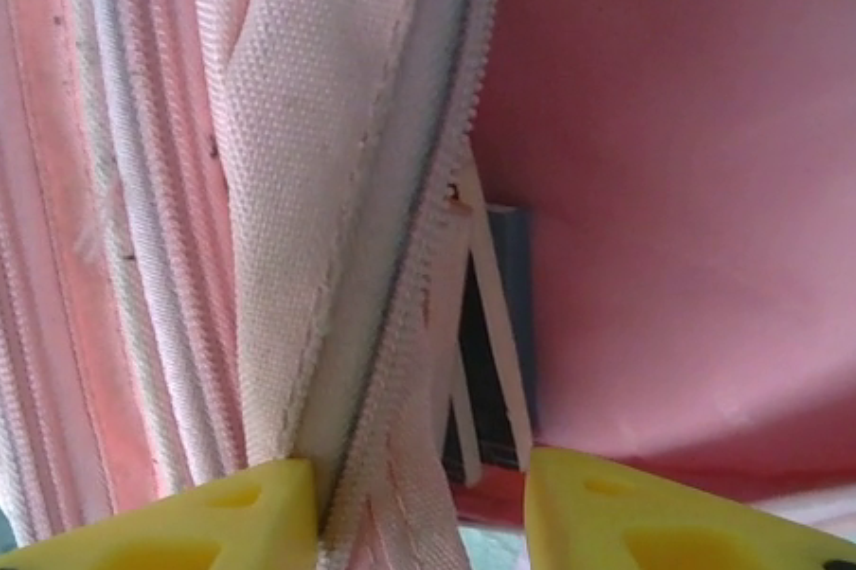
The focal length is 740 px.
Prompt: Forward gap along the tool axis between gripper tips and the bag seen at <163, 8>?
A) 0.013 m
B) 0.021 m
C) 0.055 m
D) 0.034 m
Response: D) 0.034 m

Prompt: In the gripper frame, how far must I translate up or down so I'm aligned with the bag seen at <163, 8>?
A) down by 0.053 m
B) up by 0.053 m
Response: B) up by 0.053 m

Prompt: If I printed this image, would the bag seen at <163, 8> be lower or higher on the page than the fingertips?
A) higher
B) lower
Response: A) higher

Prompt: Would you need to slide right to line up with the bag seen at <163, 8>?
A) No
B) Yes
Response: A) No

